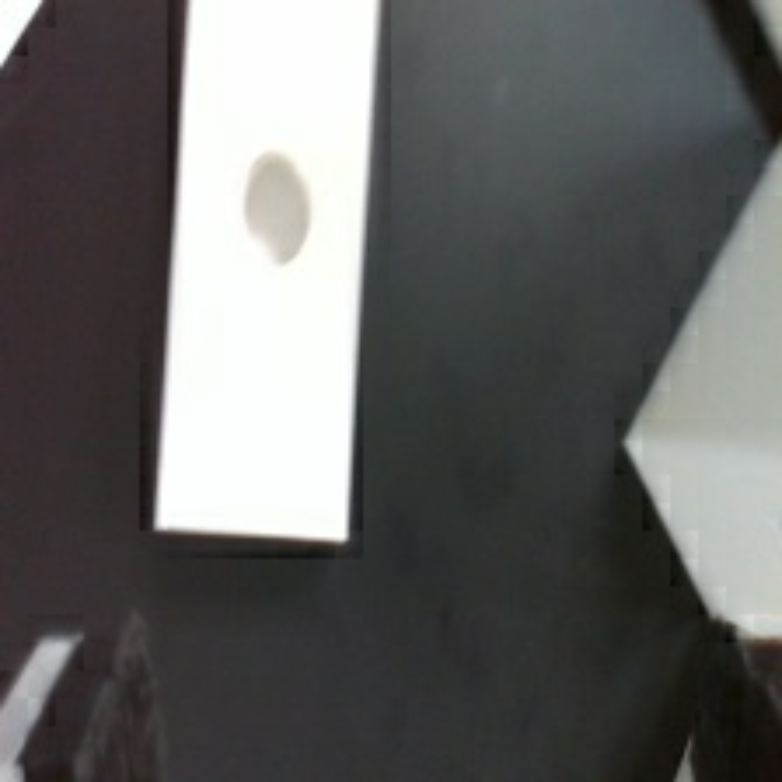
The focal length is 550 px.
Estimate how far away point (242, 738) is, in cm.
20.0
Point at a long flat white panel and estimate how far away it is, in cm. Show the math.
Pixel: (263, 281)
Opposite edges: (172, 266), (360, 277)
Apparent size = sqrt((360 - 172)**2 + (277 - 266)**2) = 188 px
Actual size ~ 5.8 cm
Depth = focal length * actual size / apparent size = 550 * 5.8 / 188 = 17.0 cm
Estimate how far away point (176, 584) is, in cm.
19.8
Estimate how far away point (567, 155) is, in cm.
22.9
